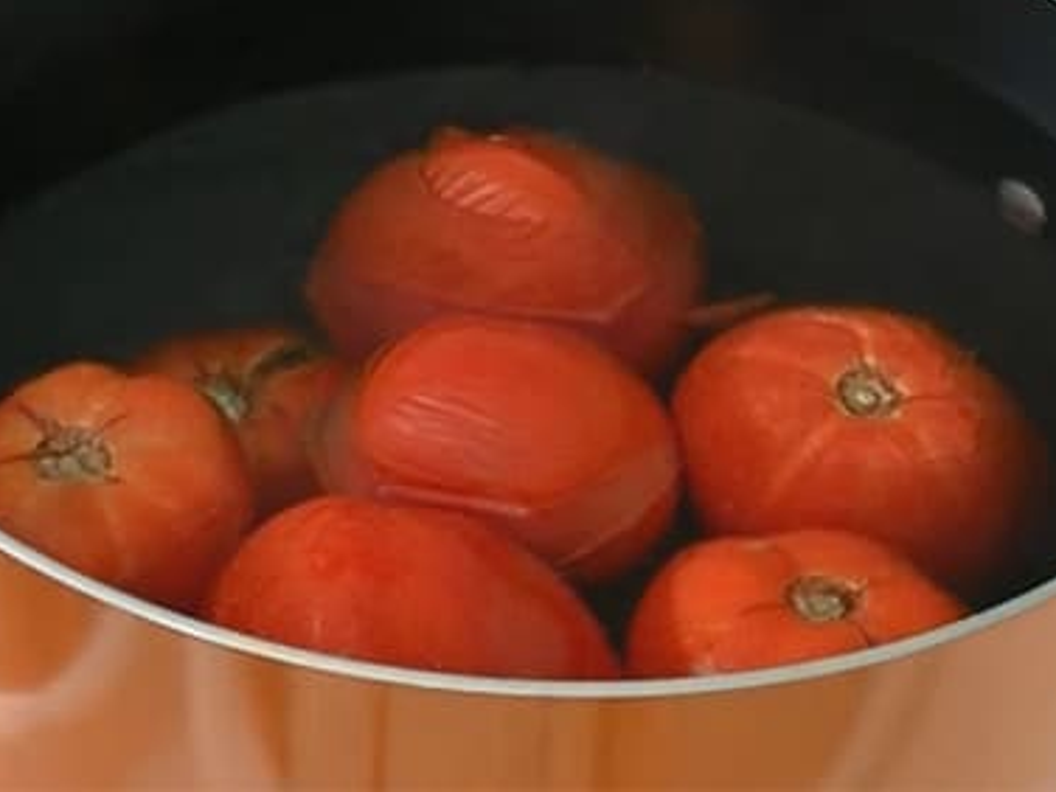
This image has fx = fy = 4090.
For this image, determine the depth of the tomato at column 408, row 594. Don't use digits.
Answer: Seventy-seven centimetres.
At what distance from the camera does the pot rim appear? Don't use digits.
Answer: Seventy-one centimetres.
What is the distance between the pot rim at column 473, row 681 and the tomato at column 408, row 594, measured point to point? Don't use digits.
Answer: Six centimetres.
